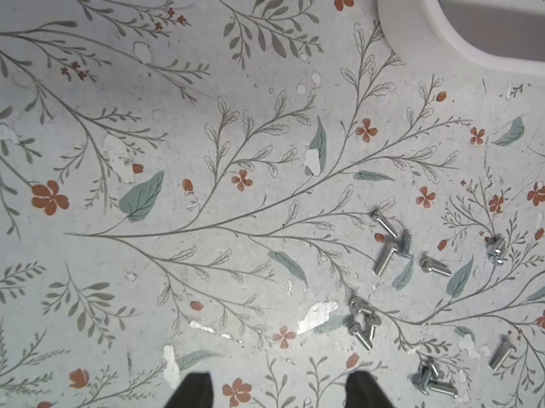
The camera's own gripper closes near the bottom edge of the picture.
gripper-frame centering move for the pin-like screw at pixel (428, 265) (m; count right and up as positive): [0.097, -0.057]
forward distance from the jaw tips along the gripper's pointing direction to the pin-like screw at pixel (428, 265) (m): 0.126
